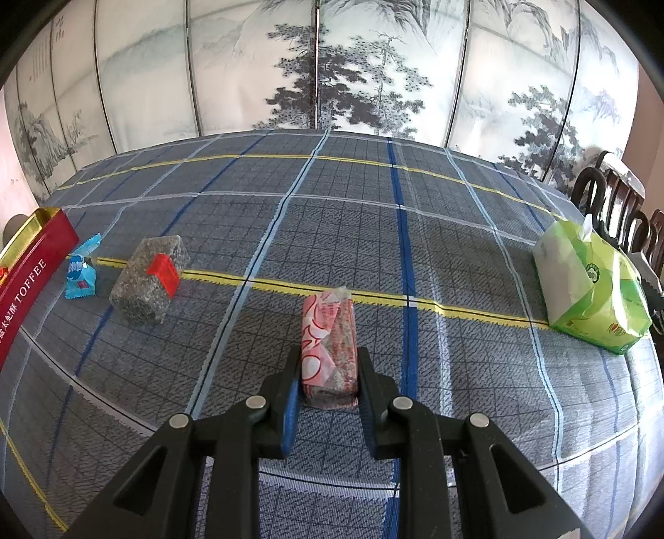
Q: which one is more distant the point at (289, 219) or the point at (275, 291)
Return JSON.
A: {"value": "point at (289, 219)"}
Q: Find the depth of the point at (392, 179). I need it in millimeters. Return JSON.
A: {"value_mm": 266}
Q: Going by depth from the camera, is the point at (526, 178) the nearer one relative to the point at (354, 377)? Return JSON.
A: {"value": false}
